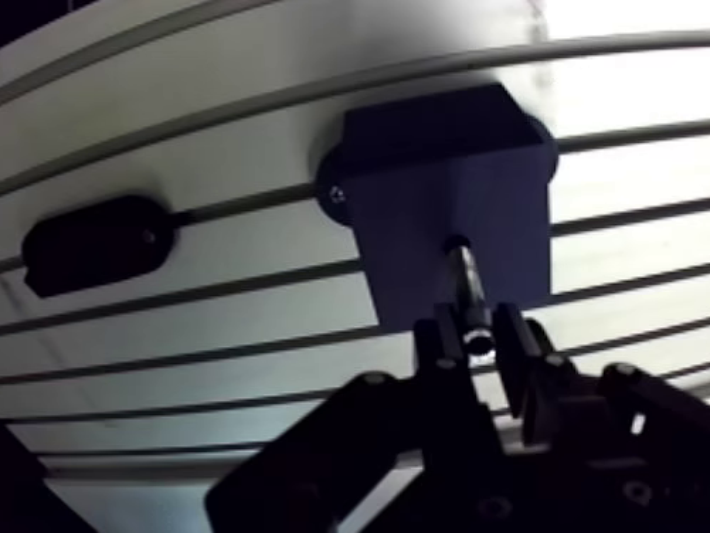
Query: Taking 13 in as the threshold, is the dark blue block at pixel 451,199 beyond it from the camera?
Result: no
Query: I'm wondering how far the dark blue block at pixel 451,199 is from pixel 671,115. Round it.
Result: 6 in
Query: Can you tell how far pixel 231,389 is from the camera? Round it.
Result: 14 in
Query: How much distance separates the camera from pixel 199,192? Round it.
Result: 11 in
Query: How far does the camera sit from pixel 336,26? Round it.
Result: 9 in
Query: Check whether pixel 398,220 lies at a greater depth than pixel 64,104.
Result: no
